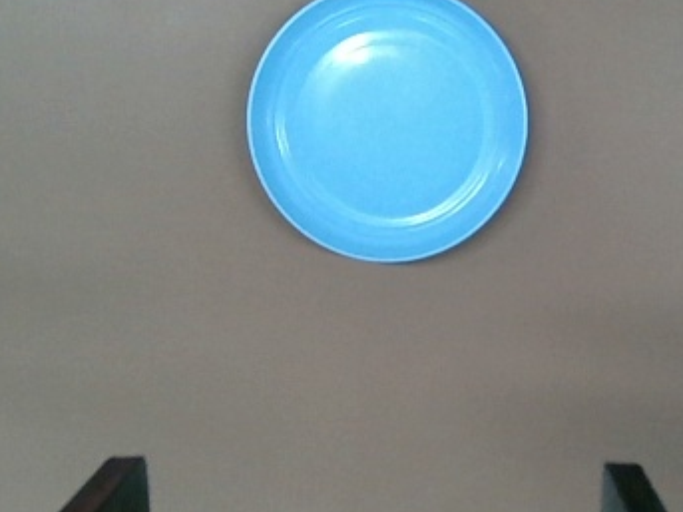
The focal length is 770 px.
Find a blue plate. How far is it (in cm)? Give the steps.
Position in the image: (385, 108)
Edges: (247, 122), (526, 122)
Span in pixels = 526 − 247 = 279 px
Real span ≈ 19.9 cm
Depth = focal length × real span ÷ span in pixels = 770 × 19.9 ÷ 279 = 54.9 cm
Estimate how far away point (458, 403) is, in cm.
59.6
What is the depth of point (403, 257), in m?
0.56
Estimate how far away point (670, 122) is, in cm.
56.7
